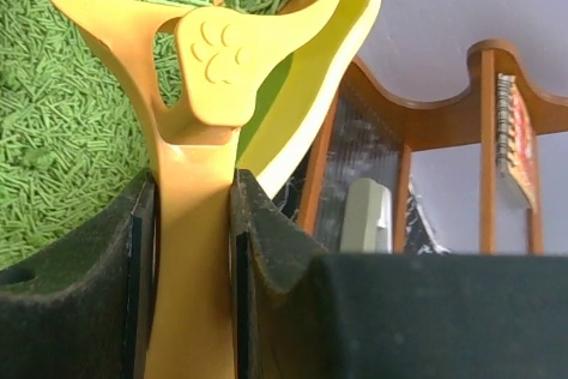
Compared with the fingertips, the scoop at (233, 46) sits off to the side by 0.4 inches to the right.
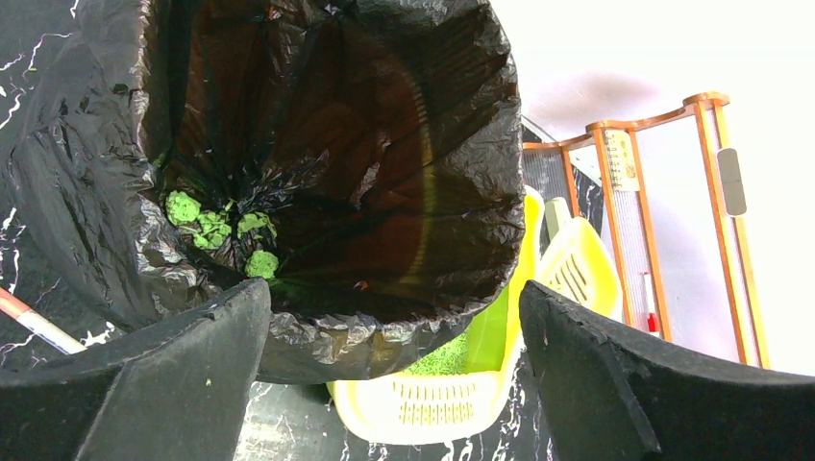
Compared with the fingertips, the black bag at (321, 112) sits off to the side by 3.1 inches to the left.
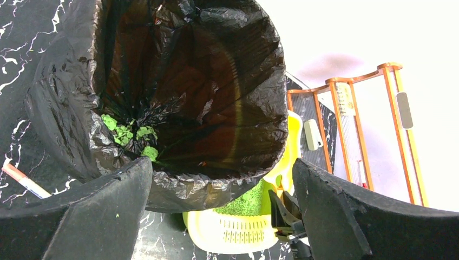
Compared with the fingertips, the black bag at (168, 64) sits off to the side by 3.8 inches to the left.
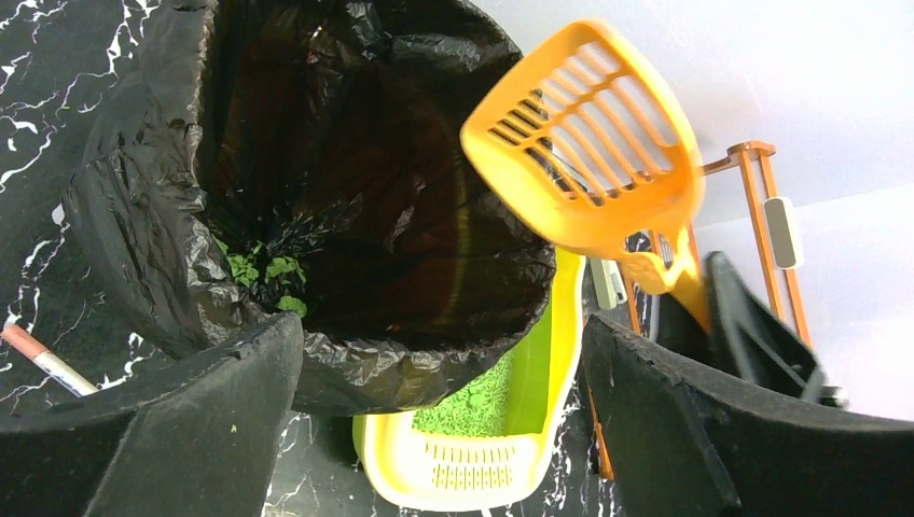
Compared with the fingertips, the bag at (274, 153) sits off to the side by 6.0 inches to the left.
